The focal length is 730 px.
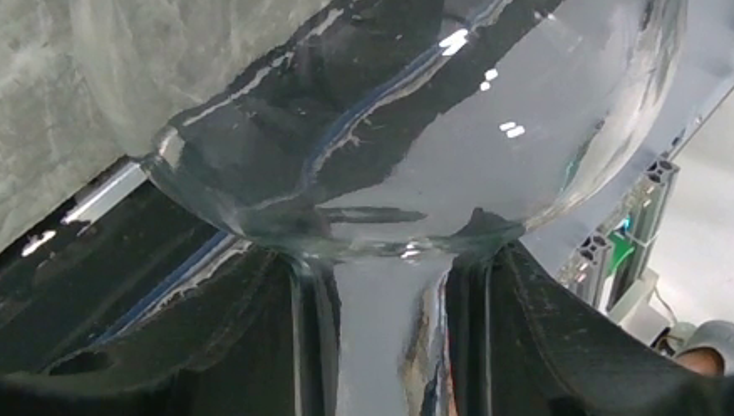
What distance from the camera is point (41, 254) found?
238mm

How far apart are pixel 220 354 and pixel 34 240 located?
0.585 ft

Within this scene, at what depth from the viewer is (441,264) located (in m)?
0.11

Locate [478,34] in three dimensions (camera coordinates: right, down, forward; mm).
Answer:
(14, -21, 86)

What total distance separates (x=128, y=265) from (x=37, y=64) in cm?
9.1

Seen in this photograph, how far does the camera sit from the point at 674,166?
768 mm

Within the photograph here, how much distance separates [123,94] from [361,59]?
0.118 feet

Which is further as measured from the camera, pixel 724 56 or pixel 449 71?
pixel 724 56

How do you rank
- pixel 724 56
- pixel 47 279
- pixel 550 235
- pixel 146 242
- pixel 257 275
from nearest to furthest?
pixel 257 275
pixel 47 279
pixel 146 242
pixel 550 235
pixel 724 56

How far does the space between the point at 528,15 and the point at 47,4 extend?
0.15 meters

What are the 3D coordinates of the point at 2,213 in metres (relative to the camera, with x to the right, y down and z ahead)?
(-0.105, 0.001, 0.220)

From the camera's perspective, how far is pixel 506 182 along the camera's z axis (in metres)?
0.10

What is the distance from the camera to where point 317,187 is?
0.09 meters

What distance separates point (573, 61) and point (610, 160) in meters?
0.02

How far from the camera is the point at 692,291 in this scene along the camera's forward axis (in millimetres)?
2022

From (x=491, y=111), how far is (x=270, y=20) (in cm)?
2.9

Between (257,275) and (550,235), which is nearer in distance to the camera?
(257,275)

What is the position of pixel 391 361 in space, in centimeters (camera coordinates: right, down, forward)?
(0.4, 2.3, 11.4)

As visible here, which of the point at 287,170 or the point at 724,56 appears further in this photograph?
the point at 724,56

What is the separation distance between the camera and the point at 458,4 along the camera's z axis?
8.4cm

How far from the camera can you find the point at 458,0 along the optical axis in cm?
8.4

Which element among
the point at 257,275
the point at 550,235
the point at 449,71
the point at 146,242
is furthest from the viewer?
the point at 550,235

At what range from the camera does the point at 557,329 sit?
0.09m
